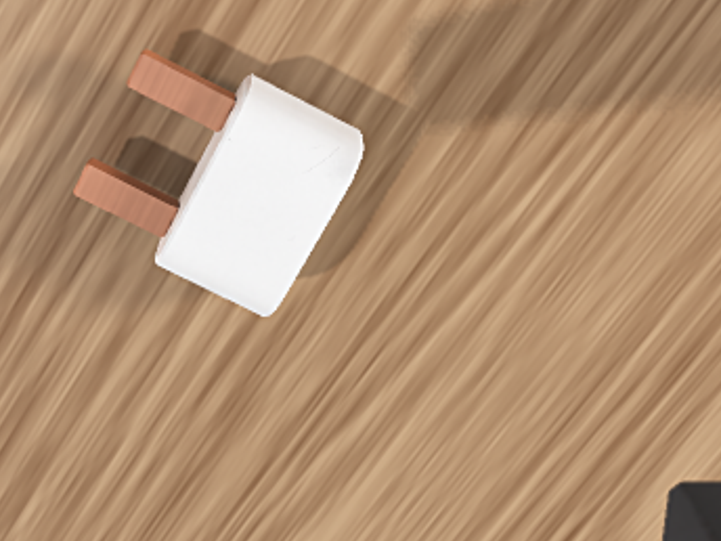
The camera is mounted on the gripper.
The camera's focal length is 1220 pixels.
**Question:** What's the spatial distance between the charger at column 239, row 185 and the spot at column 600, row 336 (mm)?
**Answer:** 80 mm

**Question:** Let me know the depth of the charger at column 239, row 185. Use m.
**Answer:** 0.202 m

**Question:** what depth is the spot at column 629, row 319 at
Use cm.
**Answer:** 23.8 cm

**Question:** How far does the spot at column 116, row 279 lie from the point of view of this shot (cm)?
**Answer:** 23.0 cm

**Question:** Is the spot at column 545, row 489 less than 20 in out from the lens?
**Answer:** Yep

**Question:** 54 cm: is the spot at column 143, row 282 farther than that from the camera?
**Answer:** Nope

